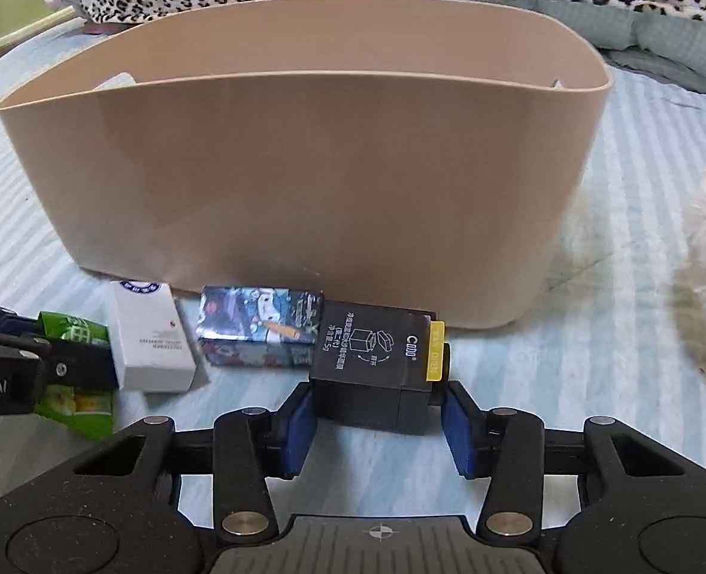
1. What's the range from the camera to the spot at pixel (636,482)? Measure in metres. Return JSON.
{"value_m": 0.059}
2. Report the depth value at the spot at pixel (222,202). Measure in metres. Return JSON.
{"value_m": 0.160}
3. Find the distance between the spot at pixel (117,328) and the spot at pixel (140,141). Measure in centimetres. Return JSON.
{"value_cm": 7.6}
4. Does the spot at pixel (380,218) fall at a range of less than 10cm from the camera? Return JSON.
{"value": false}
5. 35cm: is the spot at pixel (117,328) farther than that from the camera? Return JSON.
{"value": false}
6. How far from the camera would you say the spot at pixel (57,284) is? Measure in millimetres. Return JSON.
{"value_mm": 230}
